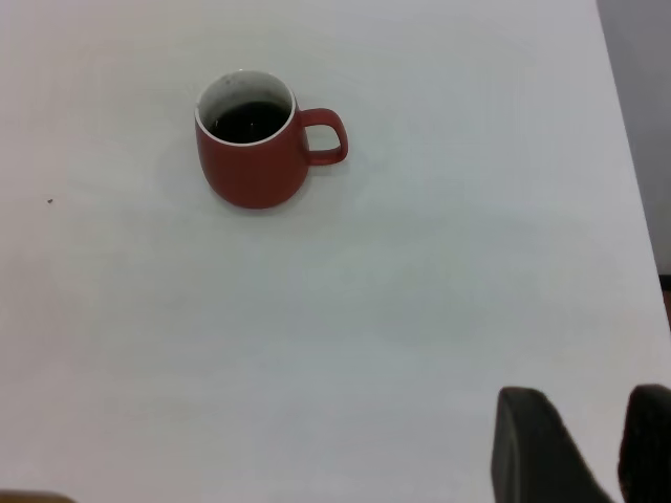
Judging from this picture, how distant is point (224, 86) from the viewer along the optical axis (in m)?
0.526

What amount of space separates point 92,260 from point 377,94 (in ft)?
1.017

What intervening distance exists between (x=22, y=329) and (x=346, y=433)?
269mm

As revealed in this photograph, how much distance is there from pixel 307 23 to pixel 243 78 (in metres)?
0.192

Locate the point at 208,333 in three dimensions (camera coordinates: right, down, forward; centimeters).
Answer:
(-9.7, 6.1, 50.8)

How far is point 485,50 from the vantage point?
2.169 feet

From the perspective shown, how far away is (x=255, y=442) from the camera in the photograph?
0.466 meters

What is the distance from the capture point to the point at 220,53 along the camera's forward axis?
2.164 feet

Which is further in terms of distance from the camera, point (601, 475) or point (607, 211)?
point (607, 211)

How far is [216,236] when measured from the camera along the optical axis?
55.3 centimetres

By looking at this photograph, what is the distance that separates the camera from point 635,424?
0.125 metres

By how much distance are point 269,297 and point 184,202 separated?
12.4 centimetres

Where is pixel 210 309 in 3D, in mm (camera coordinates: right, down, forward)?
(-97, 43, 518)

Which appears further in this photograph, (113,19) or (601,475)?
(113,19)

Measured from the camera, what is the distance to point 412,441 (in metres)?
0.466

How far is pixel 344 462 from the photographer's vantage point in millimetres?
459

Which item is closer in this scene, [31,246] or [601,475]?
[601,475]

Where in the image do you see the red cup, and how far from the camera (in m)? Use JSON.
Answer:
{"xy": [256, 147], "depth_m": 0.490}
